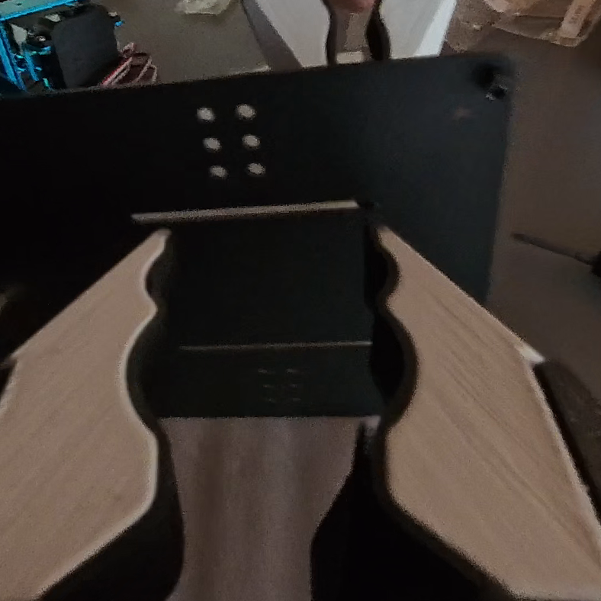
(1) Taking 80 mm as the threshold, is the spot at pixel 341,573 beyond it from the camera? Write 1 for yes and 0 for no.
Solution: 1
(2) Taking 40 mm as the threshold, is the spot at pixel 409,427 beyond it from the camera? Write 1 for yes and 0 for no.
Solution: 1
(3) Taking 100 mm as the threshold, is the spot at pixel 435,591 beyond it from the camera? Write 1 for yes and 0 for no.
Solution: 0
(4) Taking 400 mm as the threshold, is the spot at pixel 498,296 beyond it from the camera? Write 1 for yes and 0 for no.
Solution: 0
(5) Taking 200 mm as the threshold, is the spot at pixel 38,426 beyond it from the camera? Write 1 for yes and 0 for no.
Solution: 0
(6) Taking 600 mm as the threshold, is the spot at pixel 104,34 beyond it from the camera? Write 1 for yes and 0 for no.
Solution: 0
